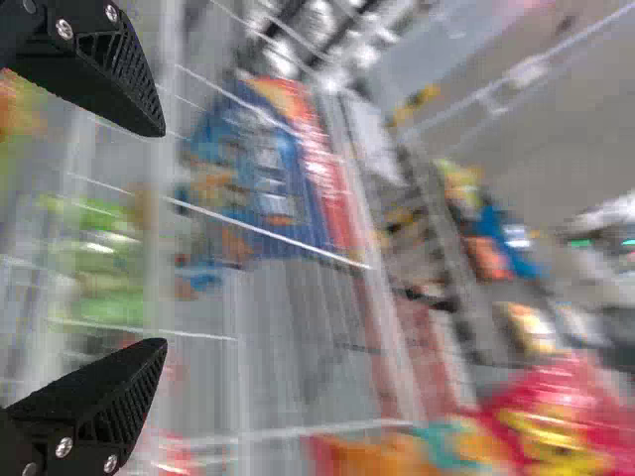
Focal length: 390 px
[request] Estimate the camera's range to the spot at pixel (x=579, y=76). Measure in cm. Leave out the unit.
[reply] 150.2
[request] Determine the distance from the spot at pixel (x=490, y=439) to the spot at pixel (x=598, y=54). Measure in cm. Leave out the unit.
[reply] 174.4
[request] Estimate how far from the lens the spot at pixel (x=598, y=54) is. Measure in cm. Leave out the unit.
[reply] 146.6
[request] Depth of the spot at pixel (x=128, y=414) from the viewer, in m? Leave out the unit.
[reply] 0.119
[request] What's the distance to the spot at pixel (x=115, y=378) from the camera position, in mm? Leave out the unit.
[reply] 120
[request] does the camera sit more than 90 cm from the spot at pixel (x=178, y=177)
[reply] no
